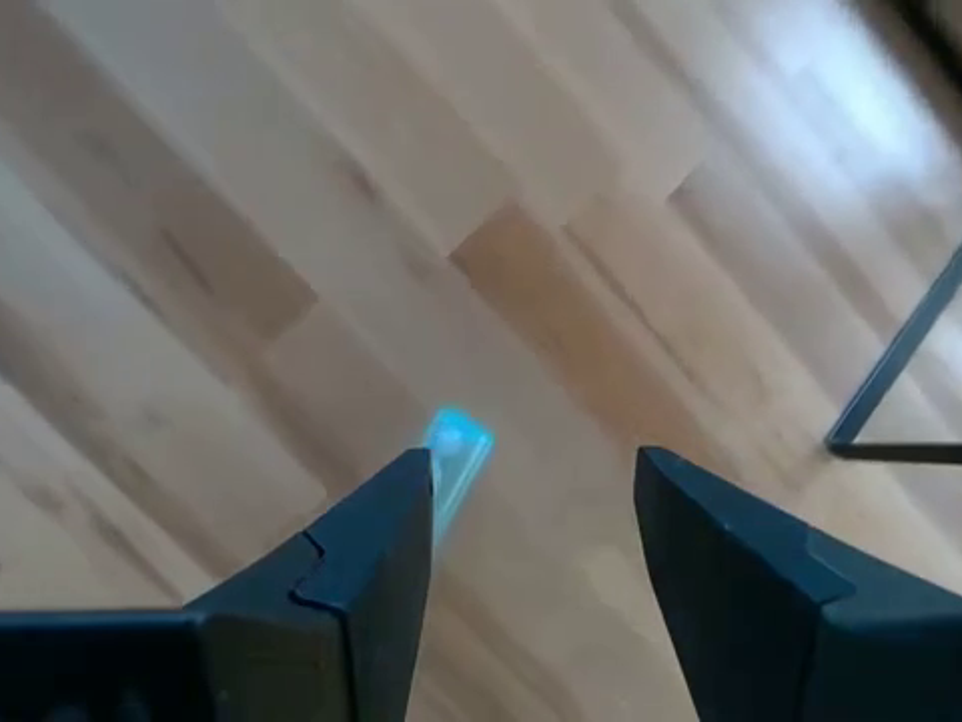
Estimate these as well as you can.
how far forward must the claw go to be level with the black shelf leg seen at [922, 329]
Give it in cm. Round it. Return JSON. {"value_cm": 21}
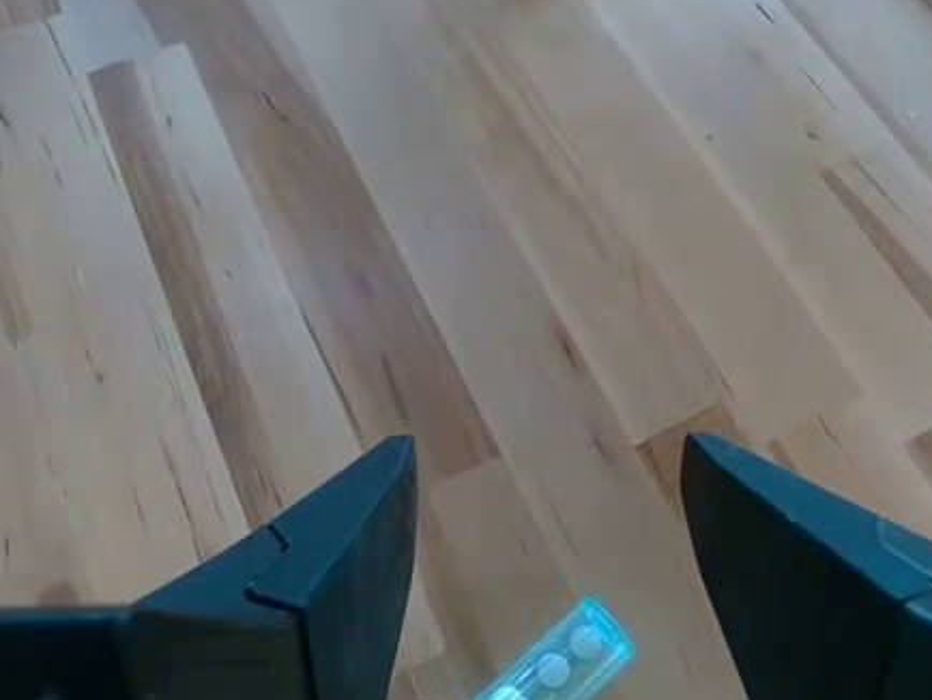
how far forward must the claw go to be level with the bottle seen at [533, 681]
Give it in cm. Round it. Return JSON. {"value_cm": 7}
